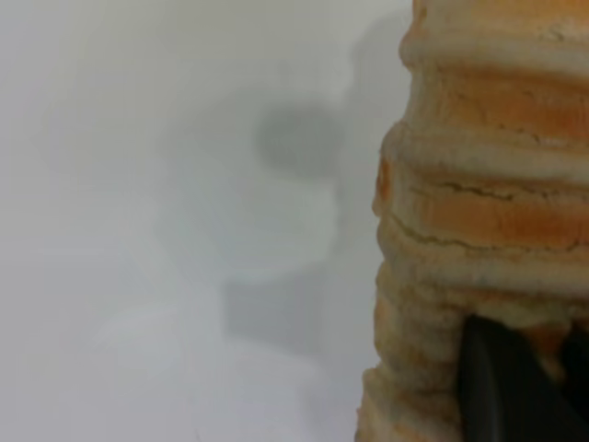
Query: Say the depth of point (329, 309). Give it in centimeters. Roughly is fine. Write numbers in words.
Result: twenty-five centimetres
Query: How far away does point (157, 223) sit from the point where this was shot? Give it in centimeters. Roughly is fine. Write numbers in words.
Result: twenty-six centimetres
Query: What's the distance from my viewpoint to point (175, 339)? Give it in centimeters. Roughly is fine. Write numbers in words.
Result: twenty-seven centimetres
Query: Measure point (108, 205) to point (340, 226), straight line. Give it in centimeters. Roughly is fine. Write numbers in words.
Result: eleven centimetres
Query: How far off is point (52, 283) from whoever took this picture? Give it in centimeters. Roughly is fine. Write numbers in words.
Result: twenty-seven centimetres
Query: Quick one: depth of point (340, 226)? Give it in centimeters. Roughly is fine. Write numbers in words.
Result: twenty-five centimetres
